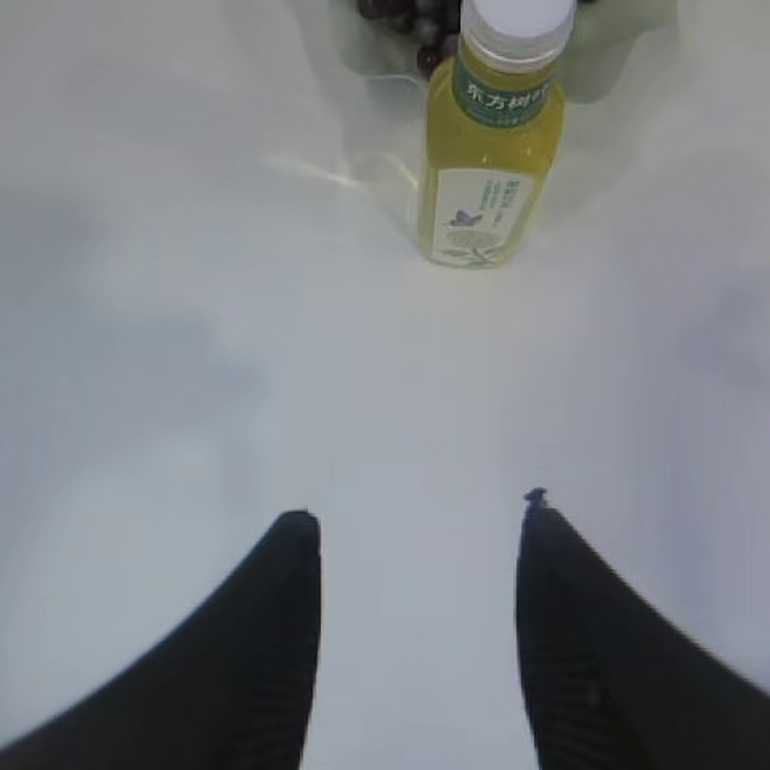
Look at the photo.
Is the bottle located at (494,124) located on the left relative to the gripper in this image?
no
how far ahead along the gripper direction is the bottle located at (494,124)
Roughly 0.242m.
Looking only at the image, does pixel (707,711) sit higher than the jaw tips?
No.
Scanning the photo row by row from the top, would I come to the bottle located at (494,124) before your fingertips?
Yes.
